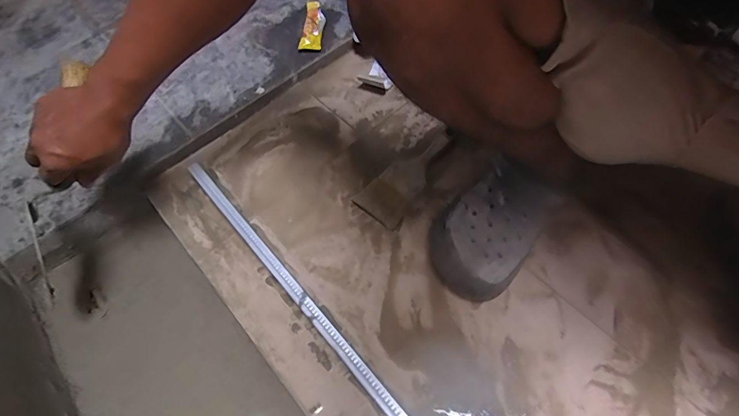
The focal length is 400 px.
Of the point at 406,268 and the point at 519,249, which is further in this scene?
the point at 406,268

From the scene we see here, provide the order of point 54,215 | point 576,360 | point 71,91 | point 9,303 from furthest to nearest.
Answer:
point 54,215
point 9,303
point 576,360
point 71,91

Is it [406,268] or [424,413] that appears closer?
[424,413]

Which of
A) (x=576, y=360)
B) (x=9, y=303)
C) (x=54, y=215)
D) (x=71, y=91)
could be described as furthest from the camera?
(x=54, y=215)

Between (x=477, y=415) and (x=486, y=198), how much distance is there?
23.9 centimetres

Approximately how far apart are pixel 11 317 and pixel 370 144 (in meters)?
0.52

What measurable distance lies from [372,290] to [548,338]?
20.4cm

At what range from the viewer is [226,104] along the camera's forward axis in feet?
2.09

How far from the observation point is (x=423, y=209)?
0.55 metres

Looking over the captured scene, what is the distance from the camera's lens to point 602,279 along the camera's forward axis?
485 mm

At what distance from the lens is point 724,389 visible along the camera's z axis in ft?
1.38

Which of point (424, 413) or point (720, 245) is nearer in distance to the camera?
point (424, 413)

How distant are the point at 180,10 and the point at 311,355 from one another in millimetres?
379

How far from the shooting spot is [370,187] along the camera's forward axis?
56.4 centimetres

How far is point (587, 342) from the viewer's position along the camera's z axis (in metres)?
0.45

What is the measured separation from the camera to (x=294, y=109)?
660mm

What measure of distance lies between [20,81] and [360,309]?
2.421ft

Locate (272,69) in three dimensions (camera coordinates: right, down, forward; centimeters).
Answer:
(-16.6, -23.6, 67.5)

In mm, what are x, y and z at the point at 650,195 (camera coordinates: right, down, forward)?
(367, -17, 538)

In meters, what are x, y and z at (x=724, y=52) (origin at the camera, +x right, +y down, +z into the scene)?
(0.185, -0.081, 0.214)

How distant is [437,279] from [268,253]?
0.21 meters

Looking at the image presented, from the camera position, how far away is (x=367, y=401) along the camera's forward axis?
439 mm

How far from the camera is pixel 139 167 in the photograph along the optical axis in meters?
0.58
